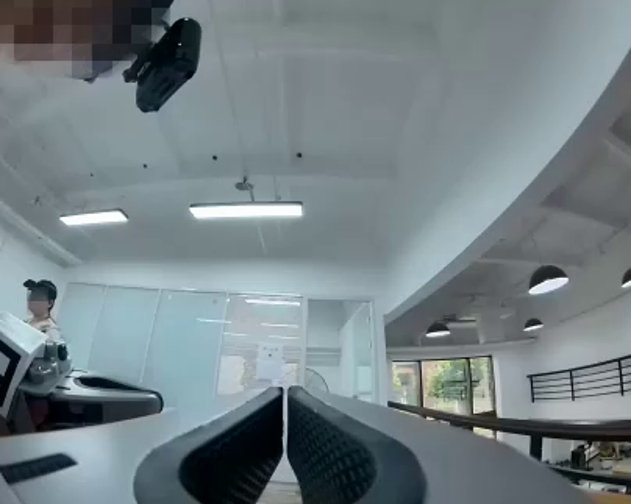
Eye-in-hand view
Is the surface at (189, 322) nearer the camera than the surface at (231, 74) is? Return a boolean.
false

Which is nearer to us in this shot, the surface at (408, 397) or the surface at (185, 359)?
surface at (185, 359)

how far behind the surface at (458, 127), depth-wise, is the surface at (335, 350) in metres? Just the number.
2.01

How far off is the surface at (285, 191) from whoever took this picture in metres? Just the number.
3.07

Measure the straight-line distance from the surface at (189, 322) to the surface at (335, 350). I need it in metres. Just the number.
2.27

